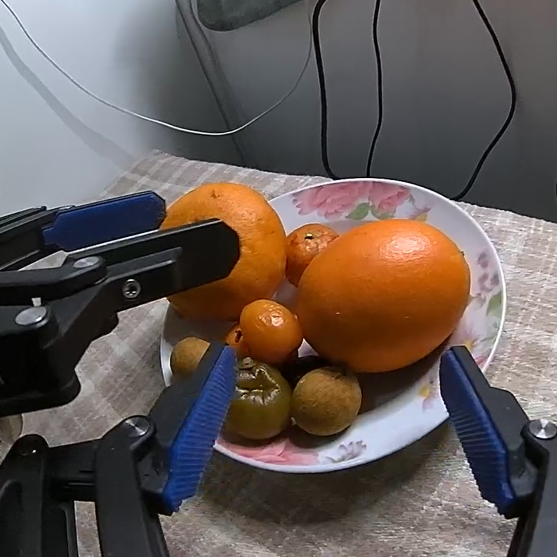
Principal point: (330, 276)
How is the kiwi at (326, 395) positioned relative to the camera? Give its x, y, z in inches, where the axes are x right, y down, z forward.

[-0.2, 2.1, 5.5]

